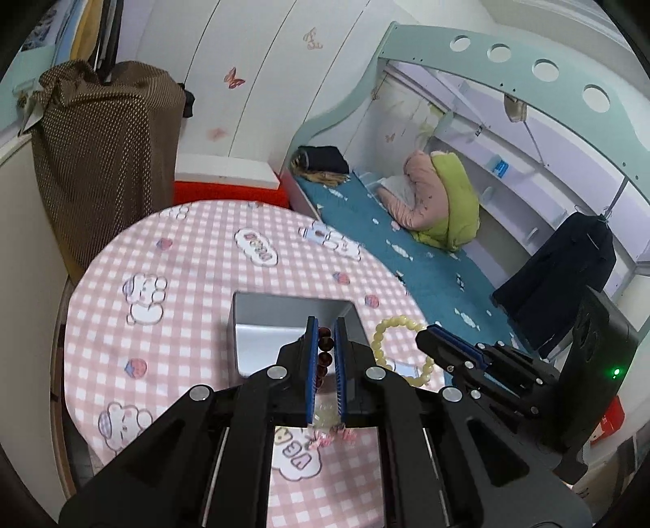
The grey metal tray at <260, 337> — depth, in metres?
0.29m
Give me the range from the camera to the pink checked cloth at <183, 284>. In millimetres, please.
292mm
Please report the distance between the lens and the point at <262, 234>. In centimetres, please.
44cm
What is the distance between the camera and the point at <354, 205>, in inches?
56in
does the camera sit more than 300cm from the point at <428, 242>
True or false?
false
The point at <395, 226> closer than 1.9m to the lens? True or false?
true
